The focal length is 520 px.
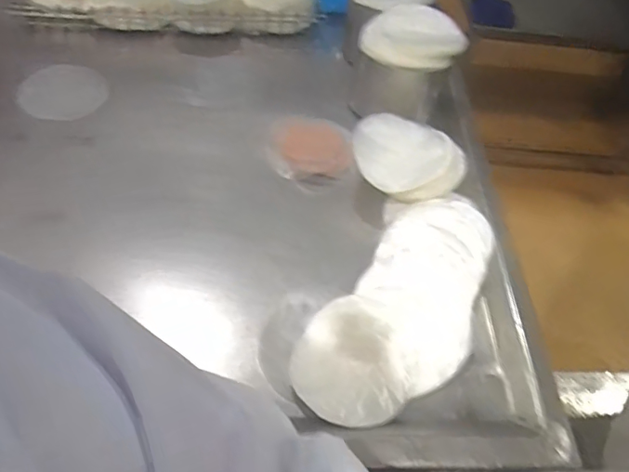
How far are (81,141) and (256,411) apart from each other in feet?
1.78

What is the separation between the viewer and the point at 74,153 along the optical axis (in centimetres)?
71.5

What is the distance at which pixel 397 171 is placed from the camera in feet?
2.20

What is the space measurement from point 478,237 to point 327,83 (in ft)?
1.25

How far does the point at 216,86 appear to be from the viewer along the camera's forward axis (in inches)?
31.31

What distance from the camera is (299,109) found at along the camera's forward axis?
809mm

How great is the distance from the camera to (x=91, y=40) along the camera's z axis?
89.3 centimetres

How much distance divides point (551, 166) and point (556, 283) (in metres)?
0.54

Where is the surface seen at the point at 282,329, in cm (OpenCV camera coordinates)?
(-3.5, 10.3, 56.8)

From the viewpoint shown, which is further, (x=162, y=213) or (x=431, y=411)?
(x=162, y=213)

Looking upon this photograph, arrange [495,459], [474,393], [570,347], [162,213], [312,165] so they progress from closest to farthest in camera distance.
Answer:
[495,459] → [474,393] → [162,213] → [312,165] → [570,347]

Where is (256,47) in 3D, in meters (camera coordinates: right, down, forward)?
(-0.100, -0.328, 0.902)

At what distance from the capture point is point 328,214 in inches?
27.26

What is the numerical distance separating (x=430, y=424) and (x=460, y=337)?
0.11 meters

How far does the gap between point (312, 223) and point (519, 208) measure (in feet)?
4.74

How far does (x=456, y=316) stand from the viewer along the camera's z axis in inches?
22.95

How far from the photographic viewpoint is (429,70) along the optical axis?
0.74 m

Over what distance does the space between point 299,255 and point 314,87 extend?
33.2 cm

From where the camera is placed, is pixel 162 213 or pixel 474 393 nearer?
pixel 474 393

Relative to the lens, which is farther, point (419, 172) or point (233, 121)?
point (233, 121)

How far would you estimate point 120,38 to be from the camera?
2.947 feet

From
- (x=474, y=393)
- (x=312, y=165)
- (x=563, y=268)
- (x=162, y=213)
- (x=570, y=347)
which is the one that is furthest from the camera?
(x=563, y=268)

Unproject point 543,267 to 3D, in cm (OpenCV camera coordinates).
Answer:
(76.1, 10.3, 171.5)
